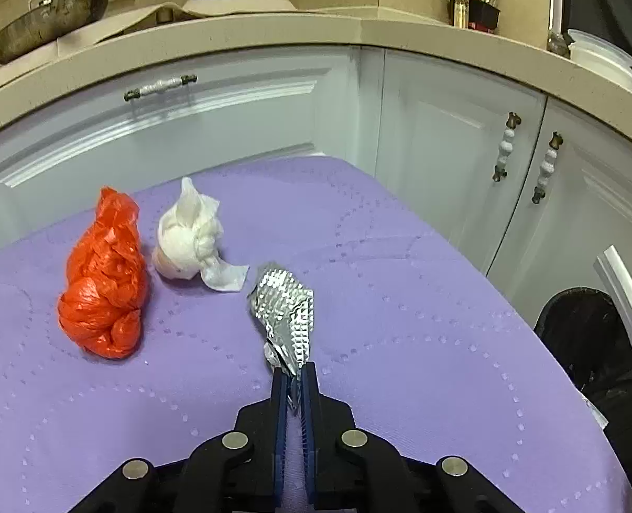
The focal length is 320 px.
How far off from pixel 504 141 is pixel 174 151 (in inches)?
21.09

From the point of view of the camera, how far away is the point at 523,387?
0.422ft

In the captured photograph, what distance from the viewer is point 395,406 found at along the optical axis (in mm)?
123

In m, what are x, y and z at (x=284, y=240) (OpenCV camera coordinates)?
(-0.020, -0.011, 0.210)

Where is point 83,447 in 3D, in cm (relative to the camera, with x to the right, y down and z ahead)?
(-10.6, 8.4, 9.8)

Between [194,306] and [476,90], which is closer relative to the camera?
[194,306]

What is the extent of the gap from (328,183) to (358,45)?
49.6cm

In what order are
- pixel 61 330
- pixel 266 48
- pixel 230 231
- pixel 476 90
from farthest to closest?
1. pixel 266 48
2. pixel 476 90
3. pixel 230 231
4. pixel 61 330

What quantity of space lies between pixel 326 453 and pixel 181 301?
0.421 feet

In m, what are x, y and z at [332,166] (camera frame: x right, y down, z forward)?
(0.017, -0.089, 0.311)

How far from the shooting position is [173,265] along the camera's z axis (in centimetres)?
15.7

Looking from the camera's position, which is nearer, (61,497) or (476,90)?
(61,497)

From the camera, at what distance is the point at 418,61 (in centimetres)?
49.7

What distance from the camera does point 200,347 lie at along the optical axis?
145 millimetres

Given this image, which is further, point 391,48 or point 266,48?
point 391,48

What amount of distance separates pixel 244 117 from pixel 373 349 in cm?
52.8

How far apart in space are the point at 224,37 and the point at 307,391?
0.539 metres

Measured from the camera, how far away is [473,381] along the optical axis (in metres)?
0.132

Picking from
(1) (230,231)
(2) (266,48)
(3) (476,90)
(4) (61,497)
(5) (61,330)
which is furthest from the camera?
(2) (266,48)

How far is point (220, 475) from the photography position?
58 mm

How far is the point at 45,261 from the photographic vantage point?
0.201m

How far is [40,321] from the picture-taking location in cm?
15.3

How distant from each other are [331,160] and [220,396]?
0.856 ft
